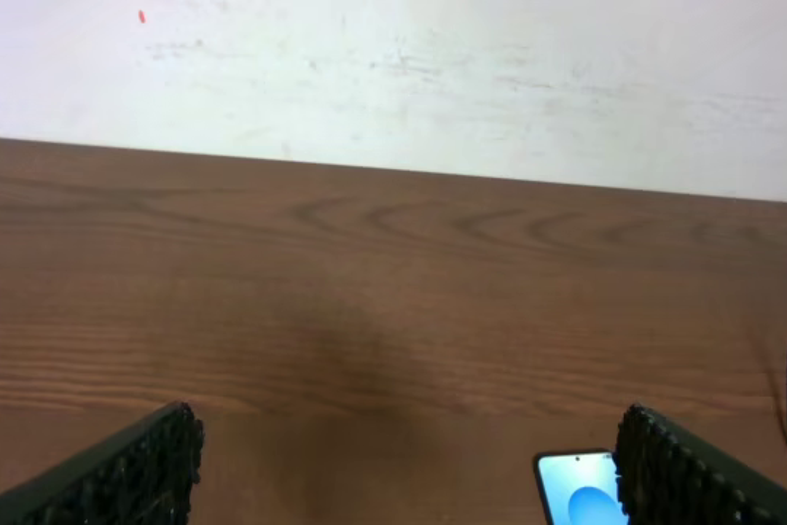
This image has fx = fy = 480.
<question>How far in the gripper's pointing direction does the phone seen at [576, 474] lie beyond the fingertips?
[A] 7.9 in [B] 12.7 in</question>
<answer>[A]</answer>
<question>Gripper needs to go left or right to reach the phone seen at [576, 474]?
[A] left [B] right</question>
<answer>[B]</answer>
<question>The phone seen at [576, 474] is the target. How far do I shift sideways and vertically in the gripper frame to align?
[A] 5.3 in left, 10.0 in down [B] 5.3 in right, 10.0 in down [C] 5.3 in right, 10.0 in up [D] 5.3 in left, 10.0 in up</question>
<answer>[B]</answer>
